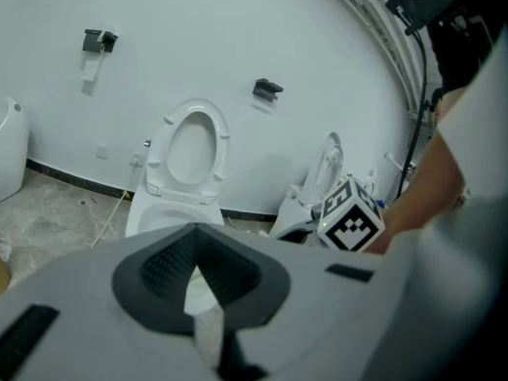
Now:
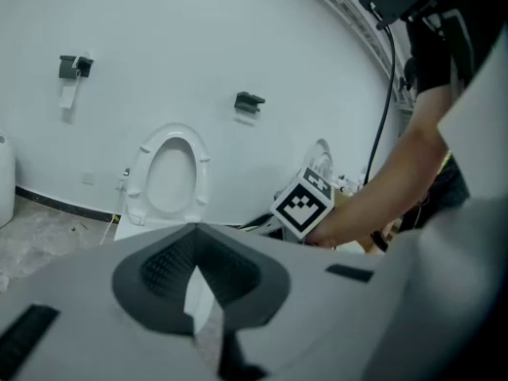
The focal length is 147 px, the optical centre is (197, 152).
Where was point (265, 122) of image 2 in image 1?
[281, 110]
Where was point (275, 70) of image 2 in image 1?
[294, 61]
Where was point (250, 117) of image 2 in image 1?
[267, 105]
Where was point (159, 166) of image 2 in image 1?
[180, 139]
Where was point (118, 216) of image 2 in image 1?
[130, 192]
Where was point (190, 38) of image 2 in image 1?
[214, 22]
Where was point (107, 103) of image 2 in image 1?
[129, 79]
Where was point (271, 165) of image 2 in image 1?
[283, 154]
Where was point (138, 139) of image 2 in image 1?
[157, 116]
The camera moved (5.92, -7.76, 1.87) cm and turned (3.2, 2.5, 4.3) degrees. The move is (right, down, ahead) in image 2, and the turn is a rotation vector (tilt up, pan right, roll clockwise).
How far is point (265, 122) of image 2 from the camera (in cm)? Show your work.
Match in image 1: (281, 110)
Lens distortion: too large to triangulate
Depth ~ 103.6 cm
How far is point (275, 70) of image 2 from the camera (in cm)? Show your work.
Match in image 1: (294, 61)
Lens distortion: too large to triangulate
Depth ~ 96.0 cm
